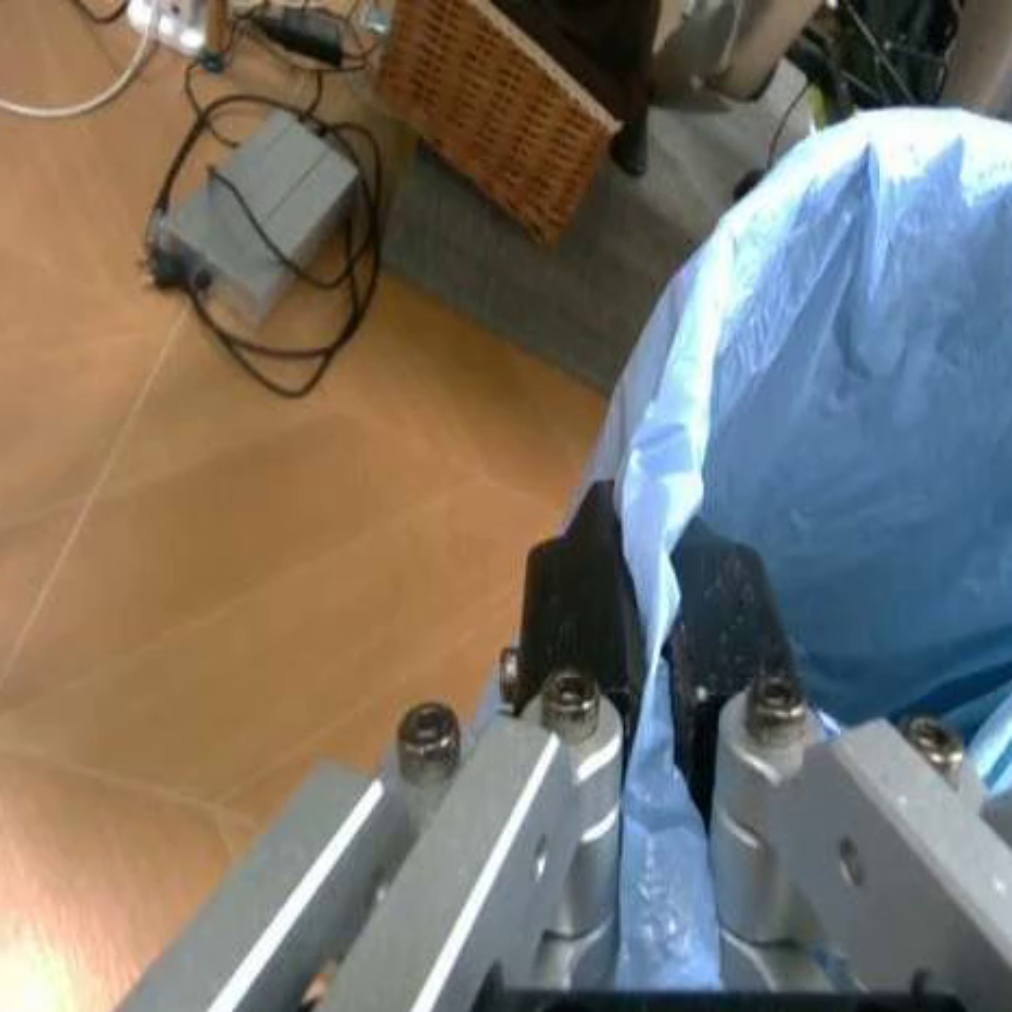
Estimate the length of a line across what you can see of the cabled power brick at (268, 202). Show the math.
Actual size ≈ 24.7 cm
Edges: (199, 285), (320, 140)
Size in pixels = sqrt((320 - 199)^2 + (285 - 140)^2) = 189 px
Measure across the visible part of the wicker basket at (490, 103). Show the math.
Actual size ≈ 17.8 cm
Edges: (445, 155), (541, 48)
Size in pixels = sqrt((541 - 445)^2 + (155 - 48)^2) = 144 px
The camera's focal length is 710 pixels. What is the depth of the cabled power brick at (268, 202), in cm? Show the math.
Distance = focal length * actual size / size in pixels = 710 * 24.7 / 189 = 92.8 cm
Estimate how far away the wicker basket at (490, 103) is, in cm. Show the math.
Distance = focal length * actual size / size in pixels = 710 * 17.8 / 144 = 87.8 cm
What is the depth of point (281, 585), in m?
0.767
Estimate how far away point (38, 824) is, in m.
0.593
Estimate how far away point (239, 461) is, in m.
0.803
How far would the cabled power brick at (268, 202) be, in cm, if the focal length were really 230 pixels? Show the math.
Distance = focal length * actual size / size in pixels = 230 * 24.7 / 189 = 30.1 cm
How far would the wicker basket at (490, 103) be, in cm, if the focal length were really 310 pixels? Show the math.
Distance = focal length * actual size / size in pixels = 310 * 17.8 / 144 = 38.3 cm
